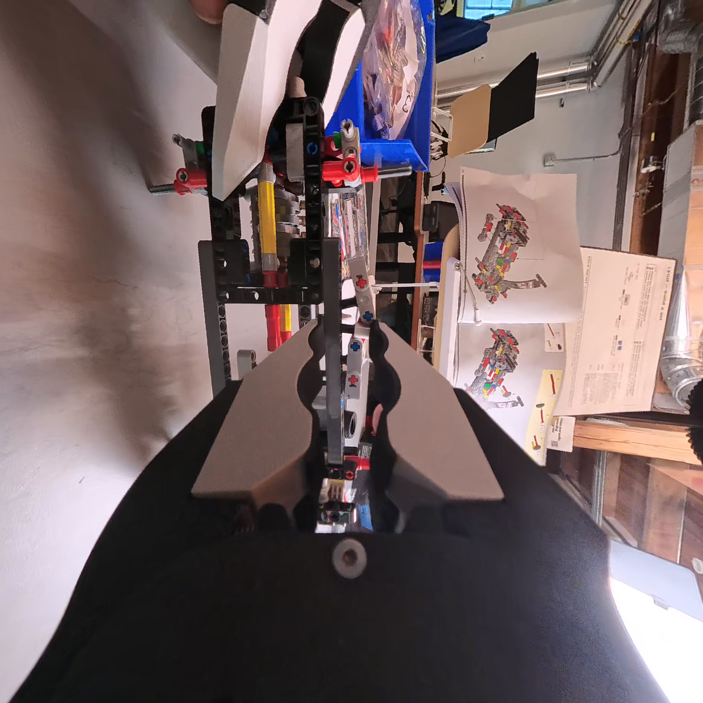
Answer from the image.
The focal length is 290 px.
Order the surface at x=439, y=35 and the surface at x=53, y=388 by distance to the camera: which is closest? The surface at x=53, y=388
I'm wondering how far the surface at x=53, y=388 is from the surface at x=69, y=642. Roughly 4.6 in
ok so the surface at x=478, y=639 and the surface at x=571, y=373, which one is further away from the camera in this shot The surface at x=571, y=373
Along the viewing direction, how far away is the surface at x=88, y=226? Roughly 5.1 in
Checking: how far is the surface at x=497, y=477 from my camera right now? Roughly 2.6 in
how far apart the surface at x=571, y=373 and the surface at x=497, y=477 Roughly 22.0 in
